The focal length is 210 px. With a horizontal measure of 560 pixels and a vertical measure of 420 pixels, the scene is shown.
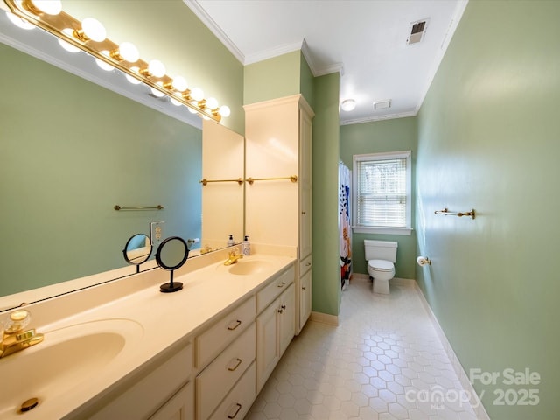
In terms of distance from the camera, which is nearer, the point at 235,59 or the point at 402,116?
the point at 235,59

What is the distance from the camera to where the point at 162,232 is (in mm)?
1278

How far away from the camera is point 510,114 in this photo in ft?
3.26

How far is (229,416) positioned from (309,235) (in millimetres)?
1477

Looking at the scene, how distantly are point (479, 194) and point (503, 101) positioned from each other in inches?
20.1

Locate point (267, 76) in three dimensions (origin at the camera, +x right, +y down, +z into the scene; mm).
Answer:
(-119, -1255, 2021)

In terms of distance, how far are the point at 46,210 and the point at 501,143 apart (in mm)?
2067

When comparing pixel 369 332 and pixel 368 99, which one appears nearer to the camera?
pixel 369 332

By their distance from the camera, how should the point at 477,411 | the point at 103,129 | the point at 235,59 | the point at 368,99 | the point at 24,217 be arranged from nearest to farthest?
the point at 24,217, the point at 103,129, the point at 477,411, the point at 235,59, the point at 368,99

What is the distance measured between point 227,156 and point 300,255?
1.09 m

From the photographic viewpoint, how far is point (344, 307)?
2.63 meters

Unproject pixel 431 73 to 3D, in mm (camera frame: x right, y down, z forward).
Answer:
(1582, -1427, 2238)

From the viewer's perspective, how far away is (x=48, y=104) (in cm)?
84

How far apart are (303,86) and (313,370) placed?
240cm

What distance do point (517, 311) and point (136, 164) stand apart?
198 cm

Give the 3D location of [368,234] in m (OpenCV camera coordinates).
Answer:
(1.45, 0.41, 3.51)

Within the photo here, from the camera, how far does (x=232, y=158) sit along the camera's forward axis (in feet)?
6.37

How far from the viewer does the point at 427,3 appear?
151 centimetres

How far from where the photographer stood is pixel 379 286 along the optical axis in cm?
300

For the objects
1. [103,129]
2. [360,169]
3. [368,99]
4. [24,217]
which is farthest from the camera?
[360,169]

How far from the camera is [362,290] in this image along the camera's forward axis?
3092mm

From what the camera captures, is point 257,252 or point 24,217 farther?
point 257,252

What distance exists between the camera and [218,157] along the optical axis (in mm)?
1801
